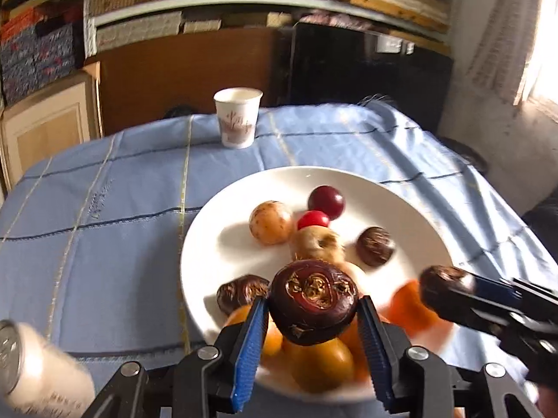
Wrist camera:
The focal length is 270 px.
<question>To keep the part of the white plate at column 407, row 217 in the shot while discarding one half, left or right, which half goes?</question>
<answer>Left</answer>
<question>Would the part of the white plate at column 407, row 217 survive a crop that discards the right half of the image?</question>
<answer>No</answer>
